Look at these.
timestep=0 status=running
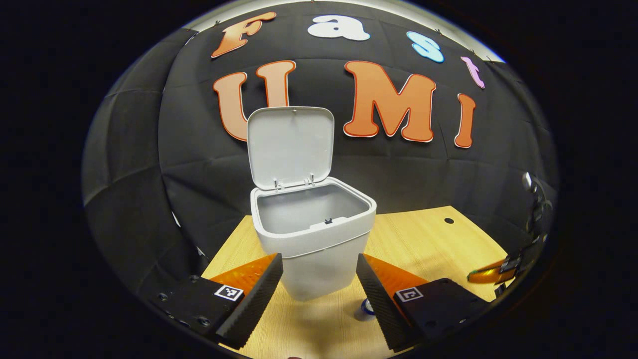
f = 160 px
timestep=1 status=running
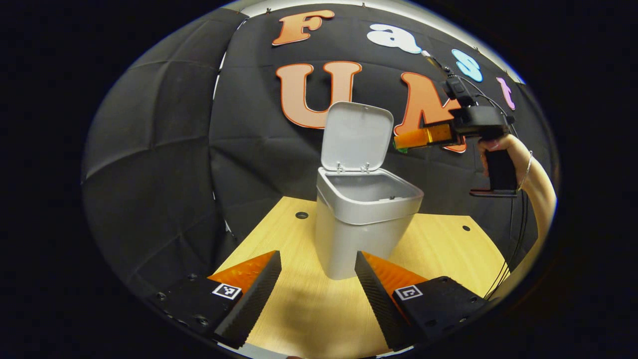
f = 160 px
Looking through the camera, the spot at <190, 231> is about 0.504 m away.
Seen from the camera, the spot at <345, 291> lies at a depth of 0.341 m.
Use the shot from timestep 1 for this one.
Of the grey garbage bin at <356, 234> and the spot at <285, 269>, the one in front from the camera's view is the grey garbage bin at <356, 234>.
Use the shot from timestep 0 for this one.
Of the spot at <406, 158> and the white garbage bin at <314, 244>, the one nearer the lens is the white garbage bin at <314, 244>.
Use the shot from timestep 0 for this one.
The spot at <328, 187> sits 0.425 m from the camera.
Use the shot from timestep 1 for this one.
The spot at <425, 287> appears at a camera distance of 0.058 m.
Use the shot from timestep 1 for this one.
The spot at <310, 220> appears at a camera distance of 0.675 m.
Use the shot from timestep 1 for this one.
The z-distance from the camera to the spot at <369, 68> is 0.402 m.
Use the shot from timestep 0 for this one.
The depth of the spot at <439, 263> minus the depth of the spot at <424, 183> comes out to -0.258 m.
